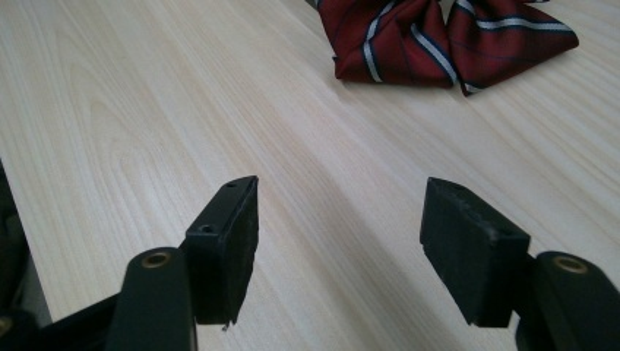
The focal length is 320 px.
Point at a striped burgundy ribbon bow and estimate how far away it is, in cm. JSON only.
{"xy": [397, 47], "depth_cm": 16.9}
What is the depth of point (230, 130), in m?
0.191
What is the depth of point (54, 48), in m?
0.237
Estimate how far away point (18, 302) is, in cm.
24.0
